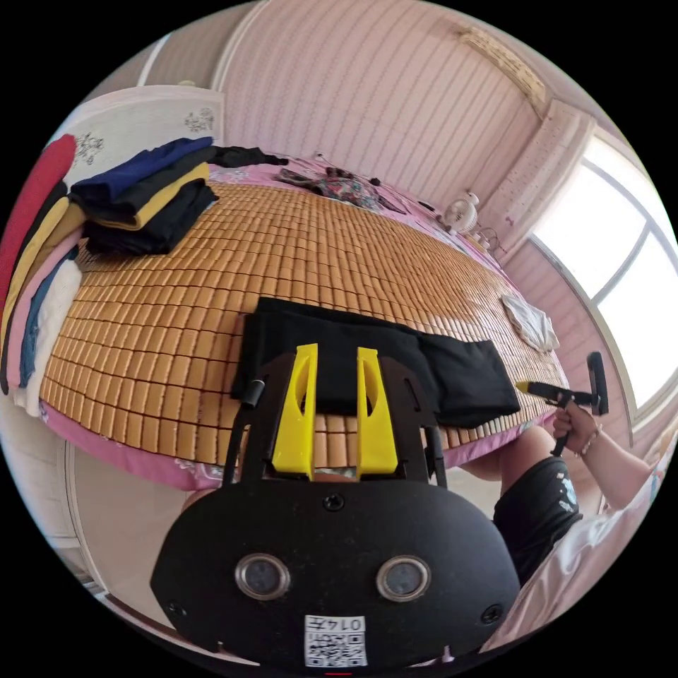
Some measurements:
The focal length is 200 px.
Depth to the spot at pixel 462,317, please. 19.9 in
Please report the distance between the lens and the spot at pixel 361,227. 23.7 in
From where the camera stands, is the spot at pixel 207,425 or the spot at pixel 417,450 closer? the spot at pixel 417,450
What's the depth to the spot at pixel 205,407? 7.7 in
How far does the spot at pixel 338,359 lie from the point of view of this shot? 10.7 in
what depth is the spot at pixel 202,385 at 8.1 in
